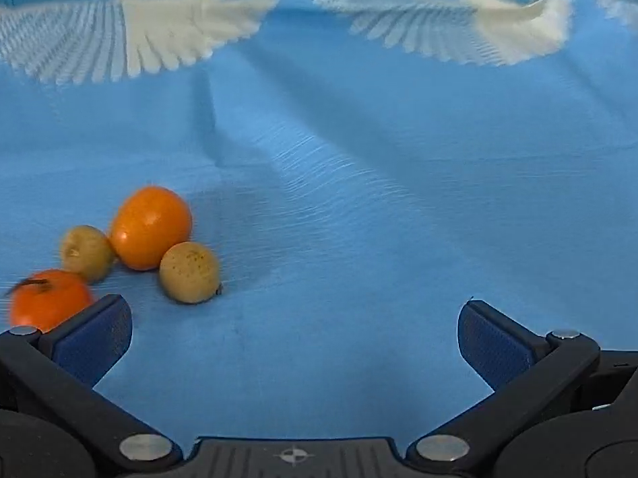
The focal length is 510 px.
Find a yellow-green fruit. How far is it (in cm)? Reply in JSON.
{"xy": [186, 268], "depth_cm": 20.0}
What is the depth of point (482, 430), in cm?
6.1
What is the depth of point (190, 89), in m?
0.319
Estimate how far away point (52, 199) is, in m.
0.242
